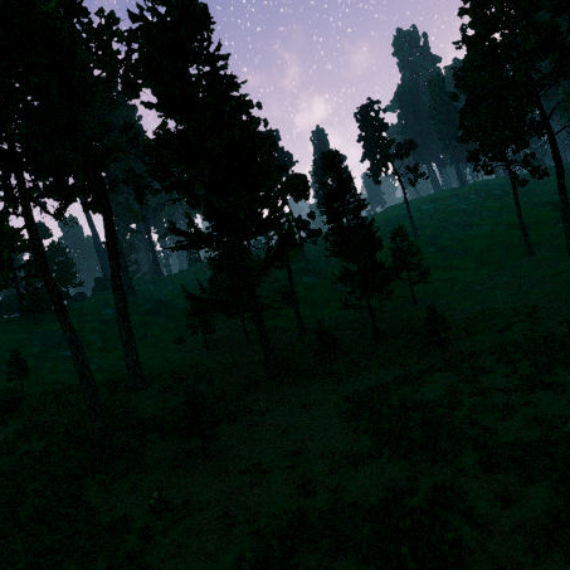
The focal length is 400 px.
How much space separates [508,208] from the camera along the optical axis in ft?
226

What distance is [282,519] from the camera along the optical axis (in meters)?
14.2

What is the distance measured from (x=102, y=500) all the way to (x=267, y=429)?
8.21 m

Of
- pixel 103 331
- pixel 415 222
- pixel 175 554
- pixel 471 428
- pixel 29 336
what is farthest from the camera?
pixel 415 222

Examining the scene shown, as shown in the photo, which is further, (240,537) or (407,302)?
(407,302)

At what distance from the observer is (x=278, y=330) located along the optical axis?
1752 inches

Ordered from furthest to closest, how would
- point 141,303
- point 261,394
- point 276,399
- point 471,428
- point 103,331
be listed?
point 141,303, point 103,331, point 261,394, point 276,399, point 471,428

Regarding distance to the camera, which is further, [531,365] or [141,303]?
[141,303]

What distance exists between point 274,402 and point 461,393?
11.2 m

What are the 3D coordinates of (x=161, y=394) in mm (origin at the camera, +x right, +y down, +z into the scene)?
(-8985, 7882, 29507)

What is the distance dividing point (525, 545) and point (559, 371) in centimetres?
1338

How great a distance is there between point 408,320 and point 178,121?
25752 millimetres

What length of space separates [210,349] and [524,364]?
2948 cm

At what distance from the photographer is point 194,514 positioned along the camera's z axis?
15457 millimetres

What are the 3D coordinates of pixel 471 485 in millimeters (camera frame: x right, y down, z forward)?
(6069, 6508, 13694)

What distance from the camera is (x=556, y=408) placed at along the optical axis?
16763 millimetres

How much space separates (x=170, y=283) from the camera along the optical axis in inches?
2895

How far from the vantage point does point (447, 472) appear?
48.3 feet

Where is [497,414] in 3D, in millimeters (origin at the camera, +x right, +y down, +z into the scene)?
(8999, 5458, 17628)

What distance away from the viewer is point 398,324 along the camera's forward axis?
36.9 metres

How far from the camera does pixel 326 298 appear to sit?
2182 inches

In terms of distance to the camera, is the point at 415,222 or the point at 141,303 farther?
the point at 415,222

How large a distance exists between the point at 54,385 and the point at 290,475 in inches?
1048
